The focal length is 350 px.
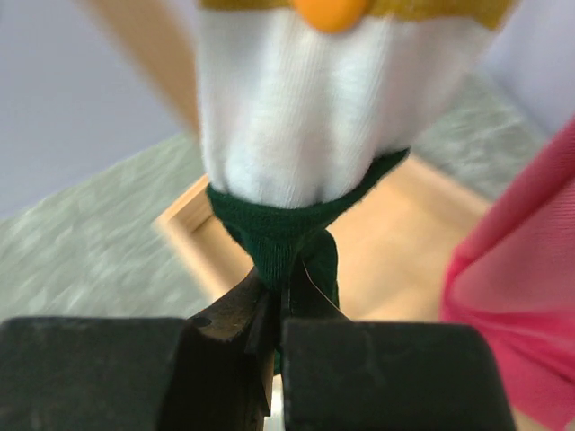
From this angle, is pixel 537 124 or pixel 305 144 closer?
pixel 305 144

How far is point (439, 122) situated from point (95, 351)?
1.484 ft

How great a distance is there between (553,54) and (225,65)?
399mm

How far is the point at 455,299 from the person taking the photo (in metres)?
0.28

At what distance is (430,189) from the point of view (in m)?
0.34

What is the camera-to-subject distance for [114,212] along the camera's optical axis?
0.51 meters

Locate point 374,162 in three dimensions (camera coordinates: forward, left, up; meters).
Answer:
(0.095, -0.021, 0.014)

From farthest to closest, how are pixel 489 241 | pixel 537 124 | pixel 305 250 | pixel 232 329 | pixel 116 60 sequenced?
pixel 116 60 > pixel 537 124 > pixel 489 241 > pixel 305 250 > pixel 232 329

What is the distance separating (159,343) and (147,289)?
1.438 feet

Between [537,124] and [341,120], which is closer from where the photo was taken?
[341,120]

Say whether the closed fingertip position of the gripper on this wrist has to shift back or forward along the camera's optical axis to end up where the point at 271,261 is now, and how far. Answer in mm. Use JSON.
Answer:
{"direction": "back", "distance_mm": 51}

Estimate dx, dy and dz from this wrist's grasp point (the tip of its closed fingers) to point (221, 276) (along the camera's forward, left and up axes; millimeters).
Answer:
(252, 78, -52)

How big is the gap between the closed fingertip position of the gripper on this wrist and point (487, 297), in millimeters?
179

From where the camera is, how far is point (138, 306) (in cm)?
42.2

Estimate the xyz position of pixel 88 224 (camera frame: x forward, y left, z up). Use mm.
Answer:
(511, 301, -15)

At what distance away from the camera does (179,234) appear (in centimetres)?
38.8

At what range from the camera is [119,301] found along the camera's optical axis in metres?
0.43

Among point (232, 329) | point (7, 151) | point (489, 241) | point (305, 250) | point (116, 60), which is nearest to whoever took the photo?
point (232, 329)

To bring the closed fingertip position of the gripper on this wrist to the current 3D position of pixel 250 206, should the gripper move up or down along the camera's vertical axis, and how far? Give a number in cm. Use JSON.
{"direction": "up", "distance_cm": 2.0}

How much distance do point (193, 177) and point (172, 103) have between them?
19.5 centimetres

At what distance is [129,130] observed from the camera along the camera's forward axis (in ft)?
1.71

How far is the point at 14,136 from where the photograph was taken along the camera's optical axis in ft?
1.57

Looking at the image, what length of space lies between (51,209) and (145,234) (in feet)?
0.67

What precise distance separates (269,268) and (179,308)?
34.3cm

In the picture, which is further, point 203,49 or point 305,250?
point 305,250

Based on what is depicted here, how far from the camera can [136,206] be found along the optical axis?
49.9cm

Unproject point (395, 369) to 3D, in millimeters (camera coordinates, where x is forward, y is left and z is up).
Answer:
(31, -9, -14)
